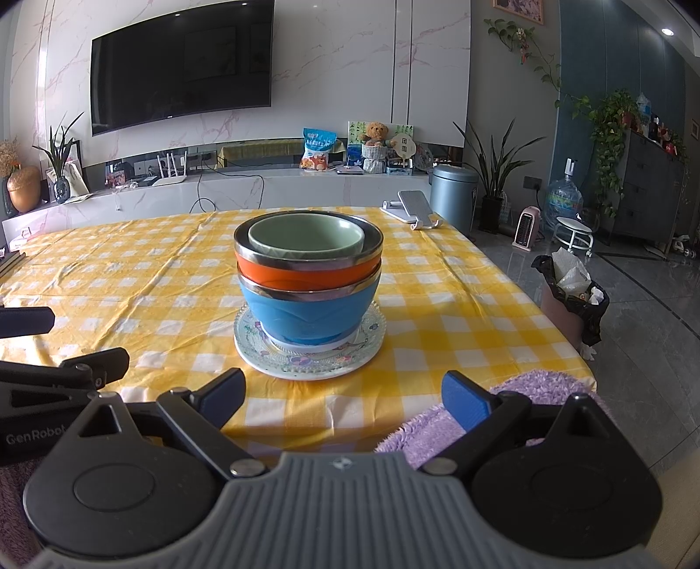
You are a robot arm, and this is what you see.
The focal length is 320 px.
Which one is more distant from the lens: the spot at (392,300) or the spot at (241,423)?
Answer: the spot at (392,300)
Tell me the distance between the spot at (371,286) and the spot at (337,155). (Unit: m) No need to be exact.
Answer: 1.80 metres
Looking at this photo, what's the depth of the spot at (549,227)? (Unit: m) No need to be exact.
Answer: 1.93 metres
I'm checking: the spot at (337,155) further than 4 metres from the camera? Yes or no?
Answer: no
Between the spot at (582,249) and the spot at (371,286), what's closest to the camera?
Answer: the spot at (371,286)
Estimate the distance from the camera to the spot at (621,321). (Unit: m) No need to be exact.
Answer: 1.10 metres
